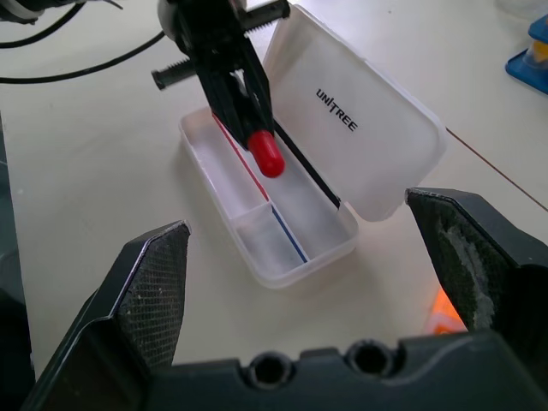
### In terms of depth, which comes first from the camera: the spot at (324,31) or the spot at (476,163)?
The spot at (324,31)

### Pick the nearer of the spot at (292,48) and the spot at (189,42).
The spot at (189,42)

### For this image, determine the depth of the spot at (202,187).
298 mm

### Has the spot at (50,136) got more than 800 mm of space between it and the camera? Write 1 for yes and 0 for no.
0

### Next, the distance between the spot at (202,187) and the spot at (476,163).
263 mm

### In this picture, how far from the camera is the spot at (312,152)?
290 mm

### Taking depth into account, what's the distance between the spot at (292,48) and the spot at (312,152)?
99 mm

